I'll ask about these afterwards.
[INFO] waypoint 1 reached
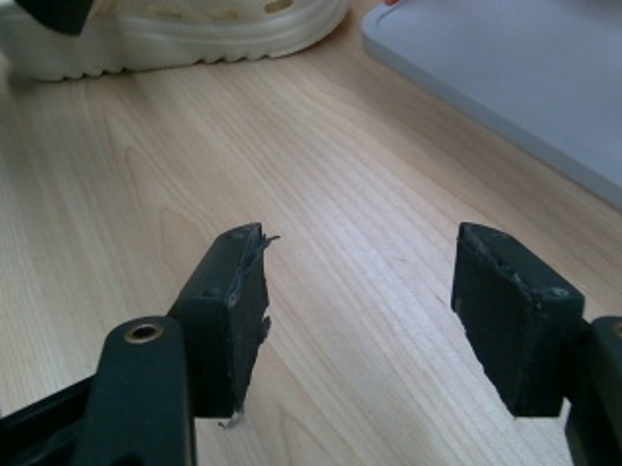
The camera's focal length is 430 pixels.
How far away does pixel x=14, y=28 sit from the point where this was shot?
0.286 metres
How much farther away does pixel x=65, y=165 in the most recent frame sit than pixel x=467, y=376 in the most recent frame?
0.105 metres
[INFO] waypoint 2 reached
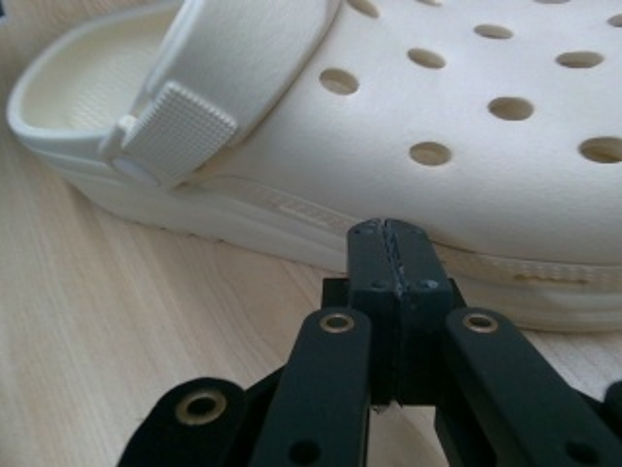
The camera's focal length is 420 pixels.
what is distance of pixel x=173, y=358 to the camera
0.164 metres
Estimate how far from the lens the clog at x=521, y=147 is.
0.090 metres
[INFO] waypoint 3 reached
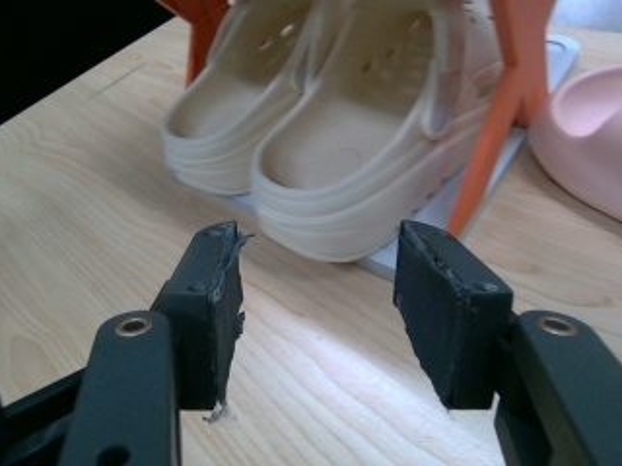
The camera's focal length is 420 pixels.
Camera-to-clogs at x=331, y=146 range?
0.262 metres
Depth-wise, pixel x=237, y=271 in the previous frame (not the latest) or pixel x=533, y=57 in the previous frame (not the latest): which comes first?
pixel x=533, y=57 in the previous frame (not the latest)
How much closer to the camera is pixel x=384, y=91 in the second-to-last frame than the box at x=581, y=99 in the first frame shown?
0.107 metres
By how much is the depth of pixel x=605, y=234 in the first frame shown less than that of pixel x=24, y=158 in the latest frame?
0.232 metres
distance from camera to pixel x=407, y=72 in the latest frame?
0.315 metres
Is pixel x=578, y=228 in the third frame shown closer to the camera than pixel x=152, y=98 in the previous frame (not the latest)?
no
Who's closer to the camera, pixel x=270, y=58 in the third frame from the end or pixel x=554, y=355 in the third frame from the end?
pixel x=554, y=355 in the third frame from the end
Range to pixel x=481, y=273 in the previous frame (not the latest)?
0.108 metres
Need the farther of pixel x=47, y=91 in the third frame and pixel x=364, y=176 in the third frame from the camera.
pixel x=47, y=91 in the third frame
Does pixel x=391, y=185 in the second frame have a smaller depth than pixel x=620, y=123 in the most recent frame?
yes
